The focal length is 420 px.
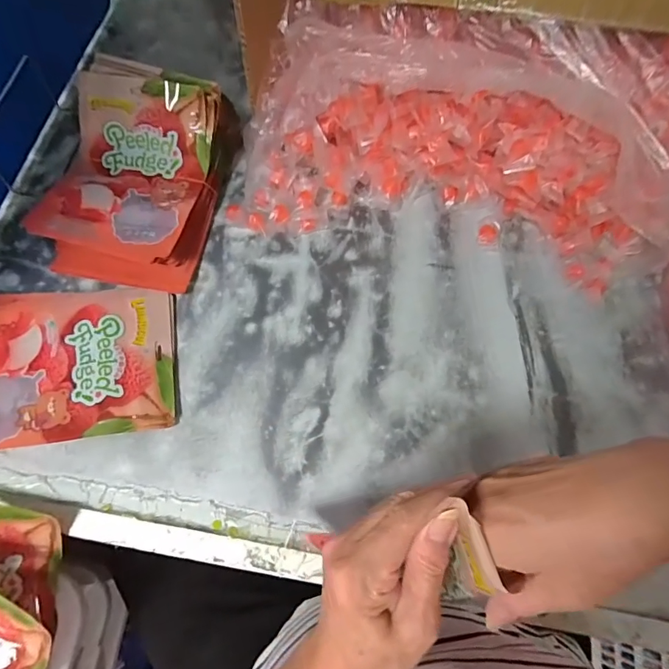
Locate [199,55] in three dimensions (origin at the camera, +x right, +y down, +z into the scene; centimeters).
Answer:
(-19.7, -40.3, 64.6)

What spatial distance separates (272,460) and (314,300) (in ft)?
0.61

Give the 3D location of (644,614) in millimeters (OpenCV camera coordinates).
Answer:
(293, 266, 385)

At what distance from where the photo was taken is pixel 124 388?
42.6 centimetres

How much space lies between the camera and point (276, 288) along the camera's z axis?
1.634 feet

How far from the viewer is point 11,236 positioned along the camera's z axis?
50.9cm

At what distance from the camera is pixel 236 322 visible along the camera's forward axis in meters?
0.48

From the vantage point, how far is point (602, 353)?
0.49 m

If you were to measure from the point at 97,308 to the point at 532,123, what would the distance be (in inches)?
20.52

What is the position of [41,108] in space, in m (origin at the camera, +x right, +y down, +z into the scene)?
(-0.379, -0.291, 0.569)

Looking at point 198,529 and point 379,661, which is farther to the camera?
point 198,529

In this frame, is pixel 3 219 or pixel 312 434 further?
pixel 3 219

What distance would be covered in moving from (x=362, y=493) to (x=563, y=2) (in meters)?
0.54

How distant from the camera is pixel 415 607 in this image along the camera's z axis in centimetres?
20.2

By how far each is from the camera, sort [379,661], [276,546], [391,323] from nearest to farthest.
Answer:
[379,661] → [276,546] → [391,323]

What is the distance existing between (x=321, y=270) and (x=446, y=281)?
0.497 ft

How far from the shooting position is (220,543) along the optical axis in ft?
1.26

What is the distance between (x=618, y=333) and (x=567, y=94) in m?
0.27

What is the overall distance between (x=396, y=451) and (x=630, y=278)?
0.37 metres

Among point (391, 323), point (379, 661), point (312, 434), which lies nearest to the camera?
point (379, 661)

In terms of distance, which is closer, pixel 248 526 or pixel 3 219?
pixel 248 526

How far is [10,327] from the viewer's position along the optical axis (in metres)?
0.46

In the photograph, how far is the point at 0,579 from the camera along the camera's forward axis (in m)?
0.36
